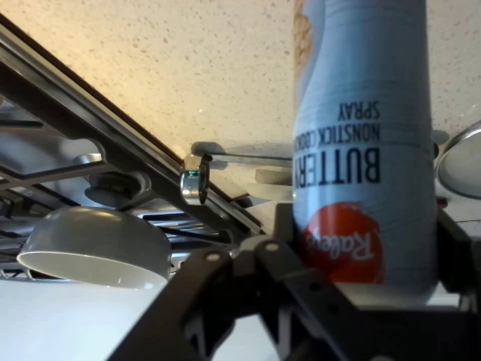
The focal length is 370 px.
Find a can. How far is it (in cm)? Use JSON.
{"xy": [363, 147], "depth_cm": 12.6}
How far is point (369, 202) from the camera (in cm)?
12.4
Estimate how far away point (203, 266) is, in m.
0.109
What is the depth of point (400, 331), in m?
0.087
